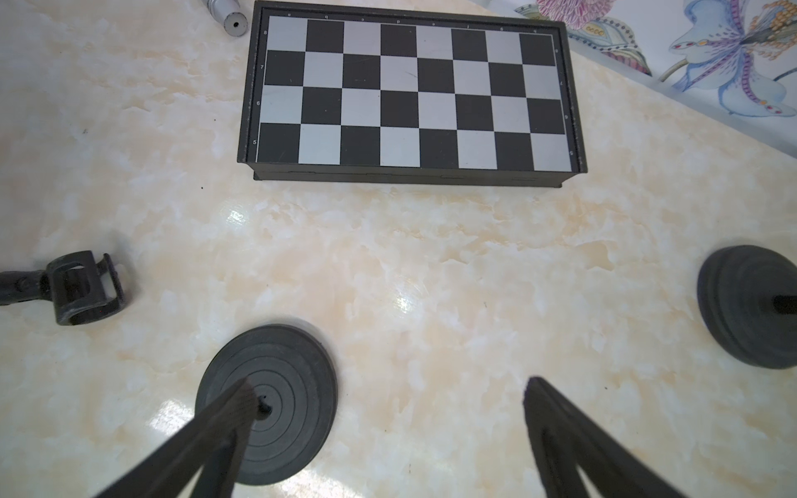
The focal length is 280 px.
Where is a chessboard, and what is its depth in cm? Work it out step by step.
Pixel: (386, 96)
Edge pixels: (246, 89), (577, 111)
Size in the image = sqrt((577 - 246)**2 + (111 - 89)**2) = 332 px
Real size ~ 31.6 cm
Depth = focal length * real size / size in the image = 280 * 31.6 / 332 = 26.7 cm
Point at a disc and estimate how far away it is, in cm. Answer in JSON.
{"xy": [275, 355], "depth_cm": 23.7}
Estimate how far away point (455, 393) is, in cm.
26.0
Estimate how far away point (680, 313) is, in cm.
28.9
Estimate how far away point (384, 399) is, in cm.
25.4
